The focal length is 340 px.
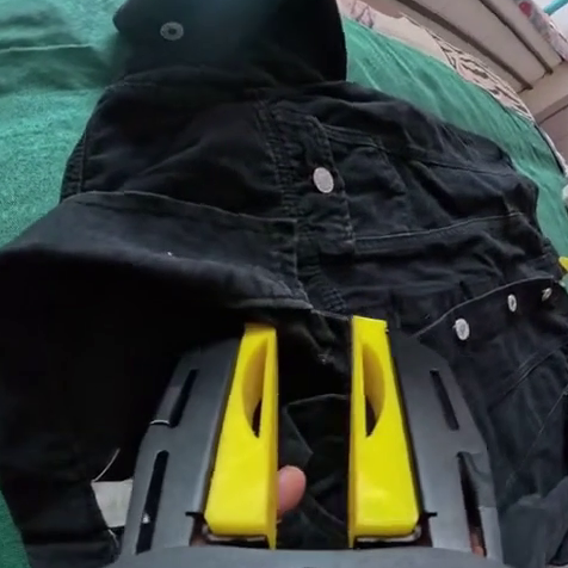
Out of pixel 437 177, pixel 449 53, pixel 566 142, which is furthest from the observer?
pixel 566 142

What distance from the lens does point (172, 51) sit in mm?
255

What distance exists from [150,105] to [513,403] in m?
0.467

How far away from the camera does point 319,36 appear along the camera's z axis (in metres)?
0.320

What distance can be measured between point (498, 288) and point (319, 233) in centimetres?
25.3

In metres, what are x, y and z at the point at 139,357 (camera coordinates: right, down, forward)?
(-0.074, 0.035, 0.159)

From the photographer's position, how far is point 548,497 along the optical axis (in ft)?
0.772

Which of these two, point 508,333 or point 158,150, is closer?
point 158,150

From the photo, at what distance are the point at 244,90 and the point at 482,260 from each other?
31.9cm

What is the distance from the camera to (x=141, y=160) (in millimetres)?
207

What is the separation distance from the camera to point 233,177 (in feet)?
0.737

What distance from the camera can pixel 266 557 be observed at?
4.5cm

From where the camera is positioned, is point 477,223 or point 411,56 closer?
point 477,223

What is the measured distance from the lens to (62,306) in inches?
5.57

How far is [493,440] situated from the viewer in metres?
0.283

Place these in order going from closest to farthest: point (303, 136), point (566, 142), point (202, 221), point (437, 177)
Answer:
point (202, 221), point (303, 136), point (437, 177), point (566, 142)

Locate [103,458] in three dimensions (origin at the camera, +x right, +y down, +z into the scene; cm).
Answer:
(-9.3, 8.3, 13.9)

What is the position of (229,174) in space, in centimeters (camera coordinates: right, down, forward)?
(-3.7, -7.4, 22.3)

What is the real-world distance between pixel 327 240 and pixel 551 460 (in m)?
0.421

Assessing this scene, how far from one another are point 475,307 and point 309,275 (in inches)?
8.34

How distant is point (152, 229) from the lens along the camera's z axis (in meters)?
0.177

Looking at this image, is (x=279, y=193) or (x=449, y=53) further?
(x=449, y=53)

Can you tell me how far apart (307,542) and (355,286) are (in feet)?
0.605
